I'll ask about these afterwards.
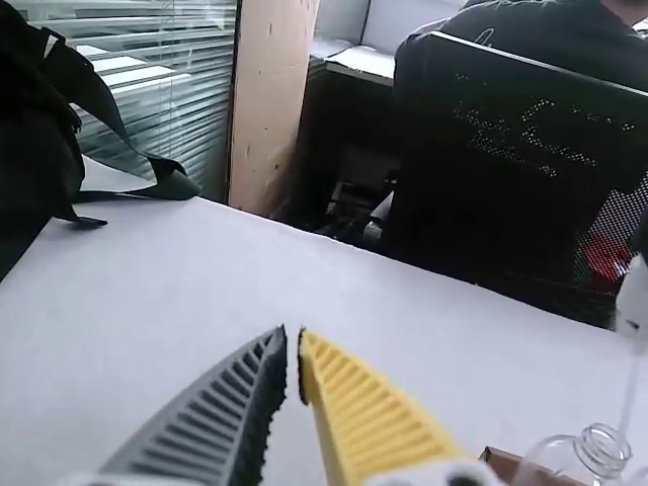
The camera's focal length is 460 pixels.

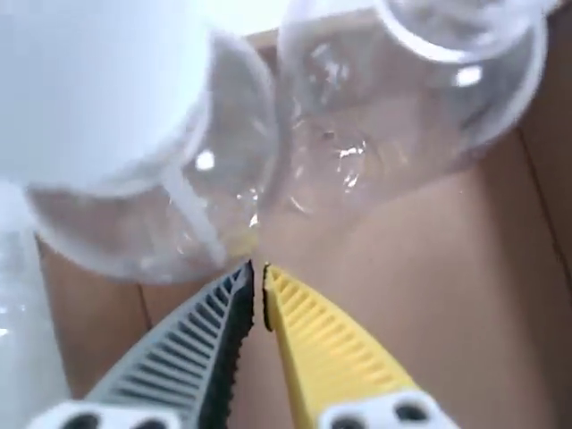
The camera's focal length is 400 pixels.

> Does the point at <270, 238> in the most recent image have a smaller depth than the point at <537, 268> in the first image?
yes
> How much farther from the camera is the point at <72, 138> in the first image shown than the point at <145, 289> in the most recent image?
31.7 cm
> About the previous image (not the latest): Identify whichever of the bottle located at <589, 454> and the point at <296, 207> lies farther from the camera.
the point at <296, 207>
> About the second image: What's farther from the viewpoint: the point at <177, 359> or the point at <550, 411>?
the point at <550, 411>
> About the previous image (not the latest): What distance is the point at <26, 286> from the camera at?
35.2 cm
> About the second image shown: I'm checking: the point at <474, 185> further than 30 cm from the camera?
no
